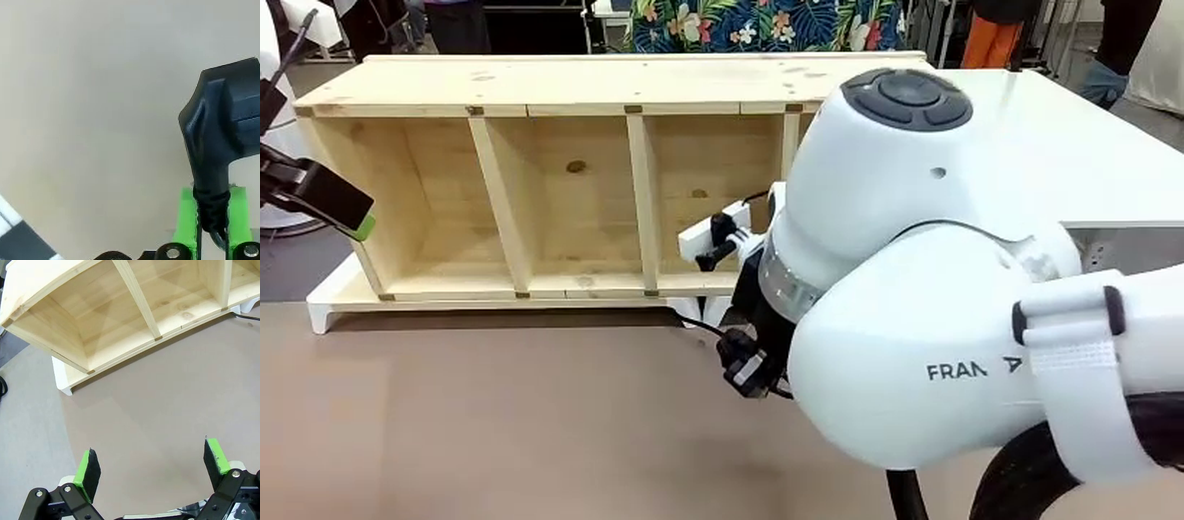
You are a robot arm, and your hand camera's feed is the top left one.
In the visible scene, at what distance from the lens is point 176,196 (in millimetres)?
288

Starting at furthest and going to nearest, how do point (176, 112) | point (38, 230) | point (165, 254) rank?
point (38, 230) → point (176, 112) → point (165, 254)

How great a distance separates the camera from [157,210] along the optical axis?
29.0 centimetres

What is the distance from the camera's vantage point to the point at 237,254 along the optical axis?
0.101 m

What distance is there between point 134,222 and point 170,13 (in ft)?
0.555

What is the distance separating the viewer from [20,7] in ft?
0.962

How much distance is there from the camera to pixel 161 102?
284mm

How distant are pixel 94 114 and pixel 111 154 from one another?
3.4 cm

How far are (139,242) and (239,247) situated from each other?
0.654 feet

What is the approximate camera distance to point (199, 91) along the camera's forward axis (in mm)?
119

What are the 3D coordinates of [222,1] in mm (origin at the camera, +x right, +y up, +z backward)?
(71, 102, -273)

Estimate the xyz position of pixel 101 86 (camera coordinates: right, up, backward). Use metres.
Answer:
(-0.023, 0.034, -0.289)

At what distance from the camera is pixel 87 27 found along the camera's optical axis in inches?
11.31

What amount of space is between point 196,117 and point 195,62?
0.553 ft

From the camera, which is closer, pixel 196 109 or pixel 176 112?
pixel 196 109

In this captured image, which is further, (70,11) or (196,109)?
(70,11)

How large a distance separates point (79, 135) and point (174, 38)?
0.106m

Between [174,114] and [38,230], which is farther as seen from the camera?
[38,230]

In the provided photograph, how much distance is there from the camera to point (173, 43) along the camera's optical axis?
0.280 m

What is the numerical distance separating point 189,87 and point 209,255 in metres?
0.137

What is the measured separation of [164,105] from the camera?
28.4cm

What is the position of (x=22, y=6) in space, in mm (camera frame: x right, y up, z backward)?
(-94, 102, -293)

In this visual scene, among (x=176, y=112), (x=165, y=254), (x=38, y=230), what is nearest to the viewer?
(x=165, y=254)
